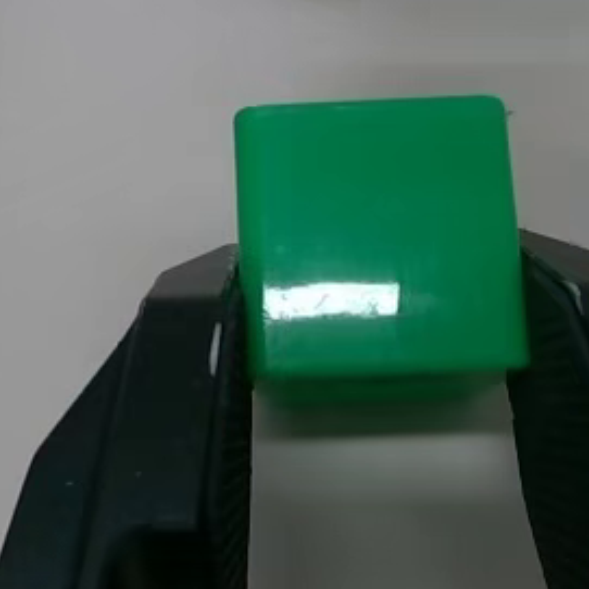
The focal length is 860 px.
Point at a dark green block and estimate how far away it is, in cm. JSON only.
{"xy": [374, 233], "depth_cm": 8.4}
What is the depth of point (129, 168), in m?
0.12
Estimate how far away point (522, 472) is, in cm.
8.7
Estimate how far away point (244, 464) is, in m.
0.08
